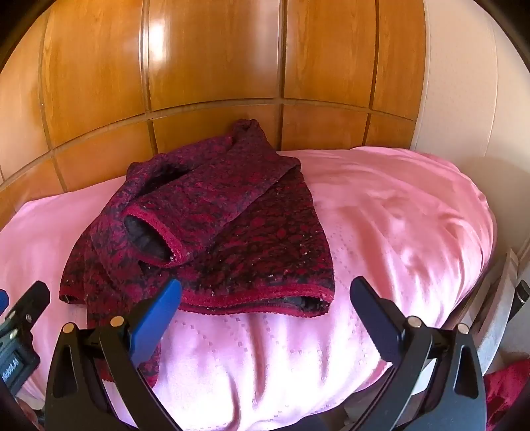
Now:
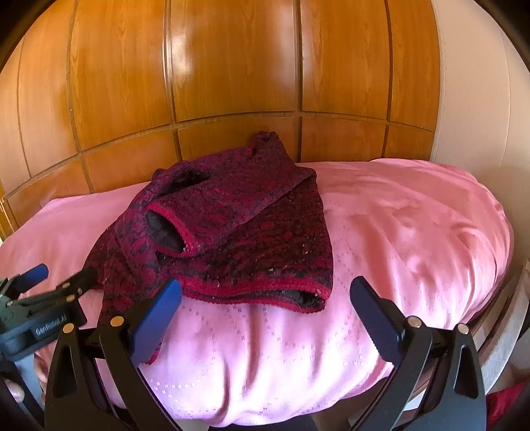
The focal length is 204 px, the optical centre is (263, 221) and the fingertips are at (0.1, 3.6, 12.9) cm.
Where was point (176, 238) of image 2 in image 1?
[161, 244]
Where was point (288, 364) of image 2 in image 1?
[296, 371]
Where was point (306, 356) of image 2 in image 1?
[313, 361]
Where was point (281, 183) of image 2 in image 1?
[267, 175]
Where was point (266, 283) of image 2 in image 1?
[267, 291]
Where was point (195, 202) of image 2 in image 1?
[177, 200]
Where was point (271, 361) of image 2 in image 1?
[278, 370]
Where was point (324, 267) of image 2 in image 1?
[325, 268]
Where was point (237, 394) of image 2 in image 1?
[247, 407]
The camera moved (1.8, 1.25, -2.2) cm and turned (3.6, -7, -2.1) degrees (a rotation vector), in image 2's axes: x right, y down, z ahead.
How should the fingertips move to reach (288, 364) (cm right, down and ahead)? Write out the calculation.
Match in image 1: (296, 371)
Lens distortion: too large to triangulate
Depth by eye ~ 15.2 cm
Right of the camera ~ 2.2 cm
Down from the camera ~ 13.0 cm
Offset = (right, down, depth) - fingertips = (2.2, 13.0, 15.2) - (0.1, 3.6, 12.9) = (2.1, 9.4, 2.3) cm
Would the fingertips close on that exact spot? no
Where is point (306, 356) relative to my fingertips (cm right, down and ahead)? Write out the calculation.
Match in image 1: (313, 361)
Lens distortion: too large to triangulate
Depth by eye ~ 15.6 cm
Right of the camera ~ 3.9 cm
Down from the camera ~ 12.5 cm
Offset = (right, down, depth) - fingertips = (3.9, 12.5, 15.6) - (0.1, 3.6, 12.9) = (3.8, 8.9, 2.7) cm
Would the fingertips close on that exact spot? no
